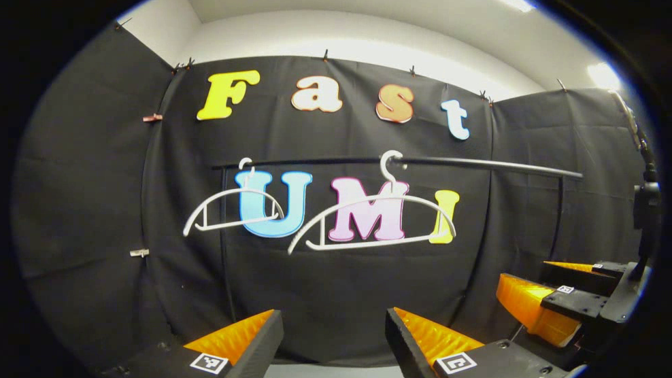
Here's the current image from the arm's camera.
| depth of the spot at pixel 272,99 (m) | 0.90 |
| the spot at pixel 463,324 range from camera (m) | 0.96 |
| the spot at pixel 468,264 range from camera (m) | 1.01 |
| lens-to-spot at pixel 288,203 distance (m) | 0.90 |
| the spot at pixel 463,324 → the spot at pixel 272,99 length (m) | 1.83 |
| the spot at pixel 292,240 camera distance (m) | 0.88 |
| distance the spot at pixel 468,264 to the spot at pixel 292,240 (m) | 0.99 |
